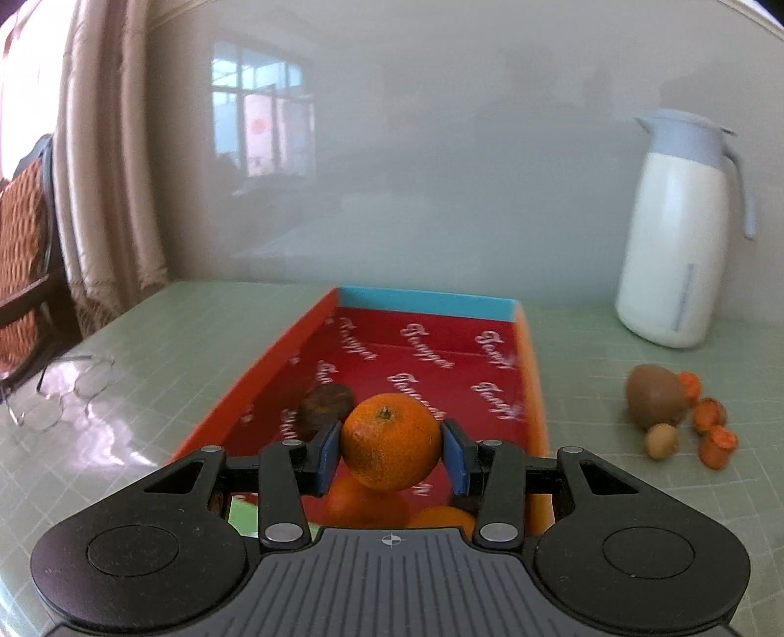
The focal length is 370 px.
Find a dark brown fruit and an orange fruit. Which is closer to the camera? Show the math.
Dark brown fruit: at (654, 390), depth ≈ 21.0 cm
Orange fruit: at (390, 436), depth ≈ 11.9 cm
Compare the depths: 11.9 < 21.0
Closer: orange fruit
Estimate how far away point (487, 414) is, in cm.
25.8
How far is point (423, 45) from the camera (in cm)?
36.0
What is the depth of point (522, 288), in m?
0.47
